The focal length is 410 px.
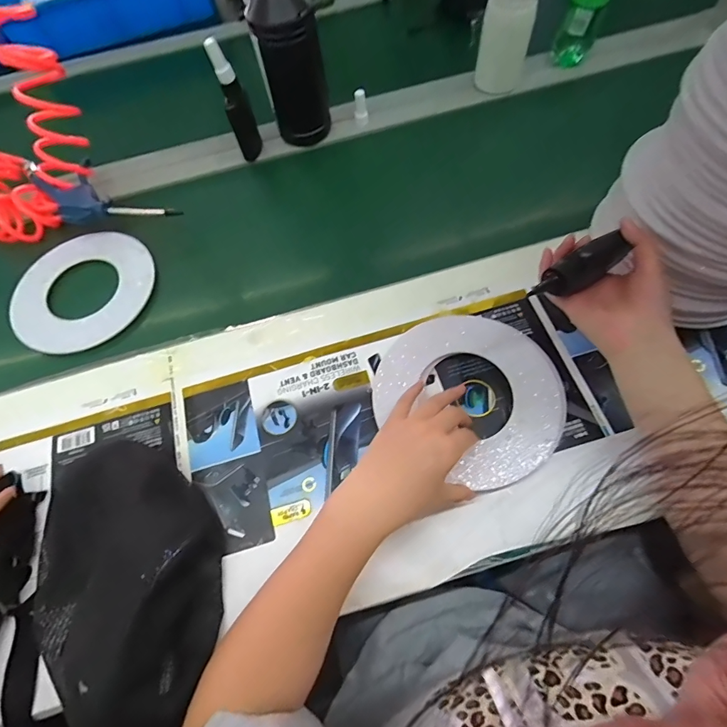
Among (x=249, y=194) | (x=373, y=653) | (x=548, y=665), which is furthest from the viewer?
(x=249, y=194)

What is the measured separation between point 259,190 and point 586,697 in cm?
68.1

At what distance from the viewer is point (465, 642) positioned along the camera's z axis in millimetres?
426

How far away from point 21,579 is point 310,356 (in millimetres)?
372

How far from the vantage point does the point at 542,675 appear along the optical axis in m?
0.296

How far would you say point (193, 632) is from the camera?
0.365 m

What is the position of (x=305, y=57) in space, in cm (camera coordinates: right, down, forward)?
(-8.1, -42.8, 56.7)

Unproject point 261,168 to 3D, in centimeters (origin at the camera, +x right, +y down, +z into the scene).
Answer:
(-15.7, -30.1, 62.6)

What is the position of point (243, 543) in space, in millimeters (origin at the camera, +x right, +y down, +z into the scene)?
(-122, 183, 411)

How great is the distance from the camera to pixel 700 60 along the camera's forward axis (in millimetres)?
339

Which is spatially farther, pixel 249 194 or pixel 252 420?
pixel 249 194

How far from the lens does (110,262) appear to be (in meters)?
0.581

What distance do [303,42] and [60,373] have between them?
0.553m

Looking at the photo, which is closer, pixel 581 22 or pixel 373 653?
pixel 373 653

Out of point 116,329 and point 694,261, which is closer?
point 694,261

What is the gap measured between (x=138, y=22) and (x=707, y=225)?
104.3cm

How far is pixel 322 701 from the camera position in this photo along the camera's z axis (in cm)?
52.5

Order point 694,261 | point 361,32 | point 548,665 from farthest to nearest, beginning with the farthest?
point 361,32, point 694,261, point 548,665

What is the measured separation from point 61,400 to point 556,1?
3.143 feet

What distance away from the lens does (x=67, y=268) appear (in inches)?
22.87

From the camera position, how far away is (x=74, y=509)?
38.2cm

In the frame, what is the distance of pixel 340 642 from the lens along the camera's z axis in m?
0.564

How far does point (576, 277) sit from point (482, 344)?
0.128 m
